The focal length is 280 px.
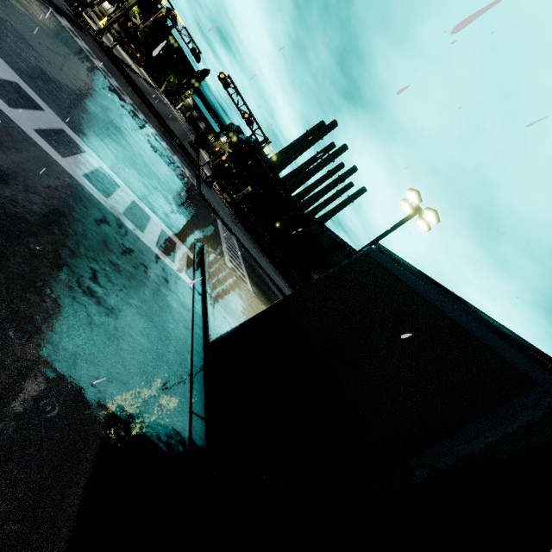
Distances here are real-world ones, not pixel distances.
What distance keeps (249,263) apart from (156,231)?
1498 centimetres

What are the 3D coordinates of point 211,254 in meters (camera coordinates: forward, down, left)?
(14.12, -1.12, 3.29)

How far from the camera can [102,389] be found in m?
4.23

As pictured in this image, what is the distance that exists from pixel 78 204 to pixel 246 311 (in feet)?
25.8

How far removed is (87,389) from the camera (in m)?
4.03

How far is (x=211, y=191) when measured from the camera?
32094 millimetres

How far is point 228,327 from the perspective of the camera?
977cm

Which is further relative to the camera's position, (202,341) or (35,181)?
(202,341)

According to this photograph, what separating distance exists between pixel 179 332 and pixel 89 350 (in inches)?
111

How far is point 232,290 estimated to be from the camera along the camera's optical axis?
43.4ft

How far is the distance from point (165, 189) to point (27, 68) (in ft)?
22.1

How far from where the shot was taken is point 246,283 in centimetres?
1838

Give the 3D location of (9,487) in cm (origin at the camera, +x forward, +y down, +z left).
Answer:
(270, 207, 260)

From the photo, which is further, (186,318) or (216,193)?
(216,193)

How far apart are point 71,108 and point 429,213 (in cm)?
1558

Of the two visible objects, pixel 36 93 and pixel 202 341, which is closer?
pixel 202 341

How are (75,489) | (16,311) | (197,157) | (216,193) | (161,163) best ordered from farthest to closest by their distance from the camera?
1. (197,157)
2. (216,193)
3. (161,163)
4. (16,311)
5. (75,489)

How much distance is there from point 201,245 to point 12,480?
39.6 feet

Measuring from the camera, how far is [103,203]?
7.96m

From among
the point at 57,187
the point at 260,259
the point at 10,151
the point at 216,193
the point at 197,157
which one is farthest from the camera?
the point at 197,157

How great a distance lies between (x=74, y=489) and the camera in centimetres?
314

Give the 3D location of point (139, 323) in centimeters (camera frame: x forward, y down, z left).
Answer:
(600, 104, 297)

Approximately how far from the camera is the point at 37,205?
5.53 meters
